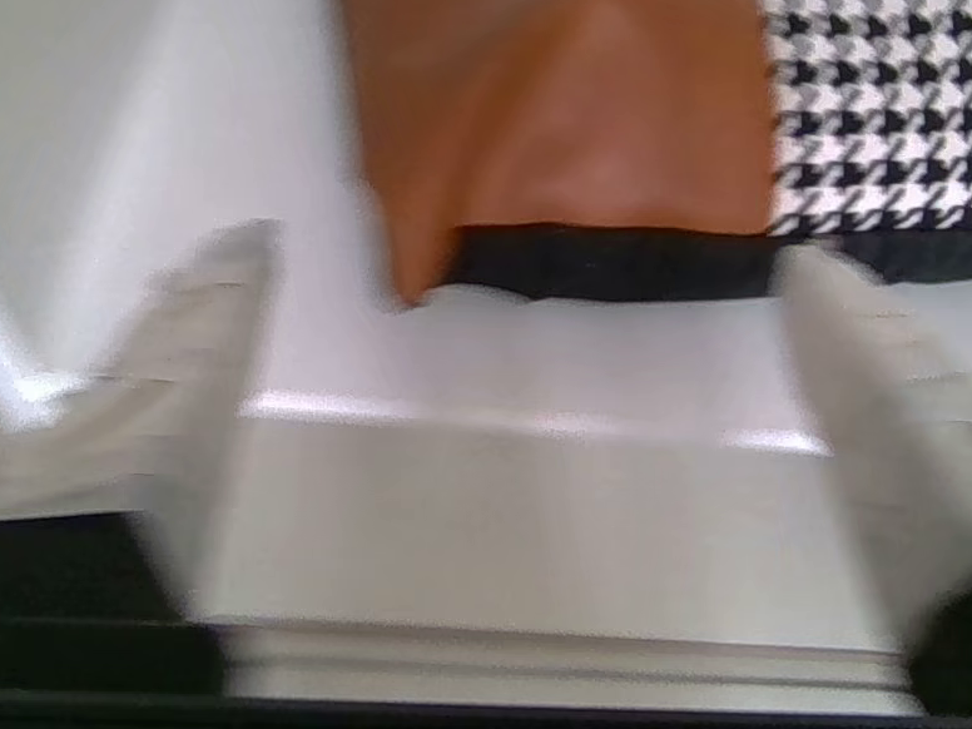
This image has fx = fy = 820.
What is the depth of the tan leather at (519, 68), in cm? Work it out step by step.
Physical size: about 17.1 cm
Edge pixels: (357, 101), (761, 21)
Size in pixels = sqrt((761 - 357)^2 + (101 - 21)^2) = 412 px
Depth = focal length * physical size / size in pixels = 820 * 17.1 / 412 = 34.0 cm
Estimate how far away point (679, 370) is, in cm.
37.6
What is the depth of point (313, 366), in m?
0.348
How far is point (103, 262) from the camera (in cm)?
35.9
